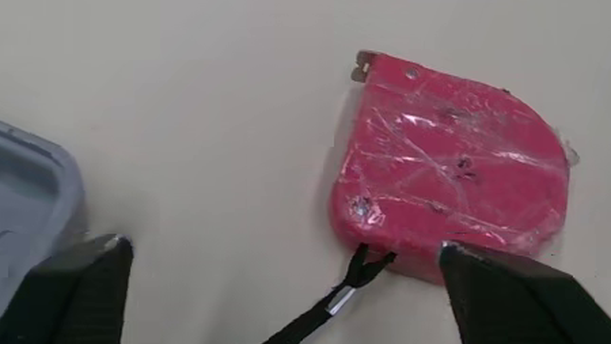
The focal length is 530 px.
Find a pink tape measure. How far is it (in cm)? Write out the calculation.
Position in the image: (451, 178)
Edges: (347, 150), (565, 215)
Apparent size = √((565 − 347)² + (215 − 150)²) = 227 px
True size ≈ 5.5 cm
Distance from the camera = focal length × true size ÷ apparent size = 530 × 5.5 ÷ 227 = 12.8 cm
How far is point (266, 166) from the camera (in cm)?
14.7
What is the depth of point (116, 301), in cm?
9.4
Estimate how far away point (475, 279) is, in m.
0.089
